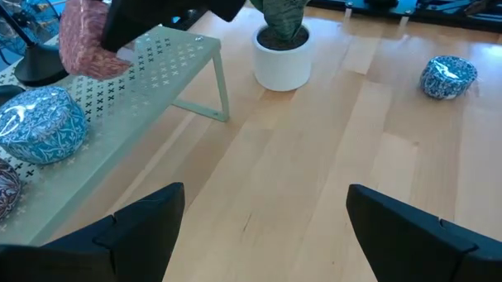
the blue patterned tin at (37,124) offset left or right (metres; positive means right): -0.160
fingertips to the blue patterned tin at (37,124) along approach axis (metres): 0.093
